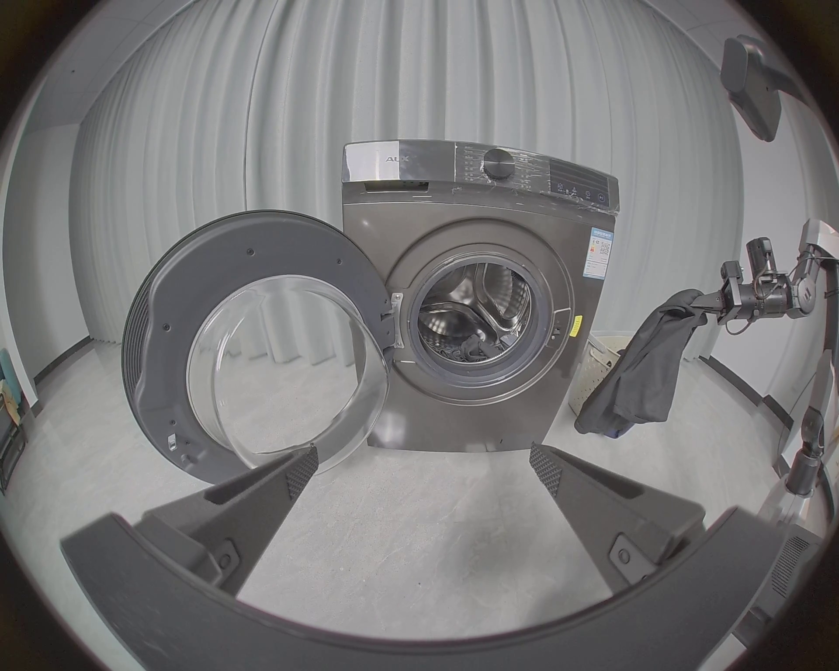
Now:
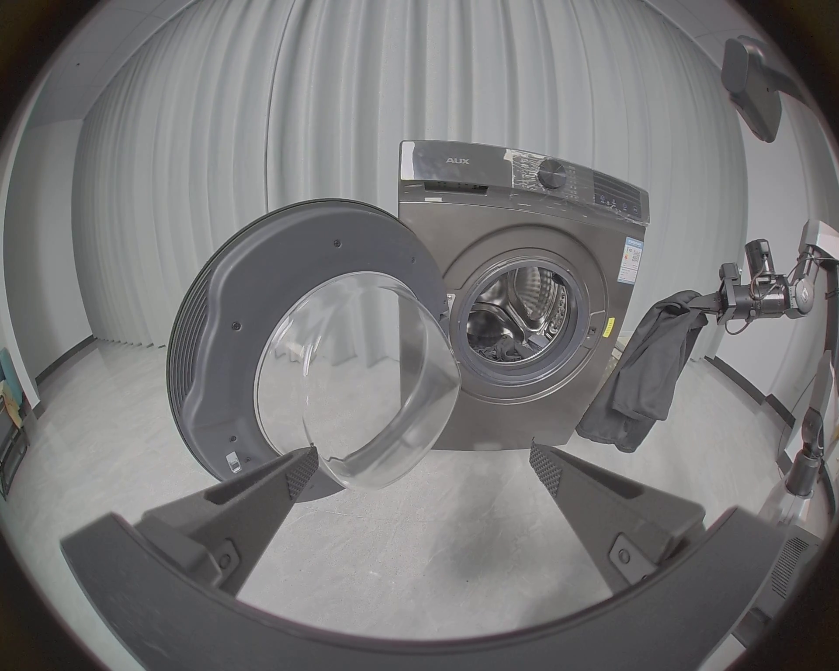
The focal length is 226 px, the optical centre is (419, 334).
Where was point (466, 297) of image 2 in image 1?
[414, 296]
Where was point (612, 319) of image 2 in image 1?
[580, 317]
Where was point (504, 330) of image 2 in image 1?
[476, 330]
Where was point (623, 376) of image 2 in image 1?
moved
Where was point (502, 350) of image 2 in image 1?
[466, 350]
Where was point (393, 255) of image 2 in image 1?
[315, 258]
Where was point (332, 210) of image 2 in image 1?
[246, 222]
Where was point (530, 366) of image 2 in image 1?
[494, 366]
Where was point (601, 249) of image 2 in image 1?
[562, 241]
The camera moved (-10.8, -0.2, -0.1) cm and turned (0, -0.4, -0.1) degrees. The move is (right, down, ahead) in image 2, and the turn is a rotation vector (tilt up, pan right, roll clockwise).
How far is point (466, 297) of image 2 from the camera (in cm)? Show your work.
Match in image 1: (414, 296)
Lens distortion: small
Without the rotation = (414, 296) rotated by (0, 0.4, 0.1) degrees = (416, 296)
Disparity in x = 416 − 466 = -50 px
Pixels from centre = 416 − 419 = -3 px
Depth = (focal length × move right − pixels from centre × move ahead) / disparity = (226 × (-10.8) − (-3) × (-0.1)) / (-50) = (-2440.8 − 0.3) / (-50) = -2441.1 / (-50) = 48.8 cm
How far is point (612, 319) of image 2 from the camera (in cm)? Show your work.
Match in image 1: (580, 317)
Lens distortion: too large to triangulate
Depth ≈ 47.6 cm
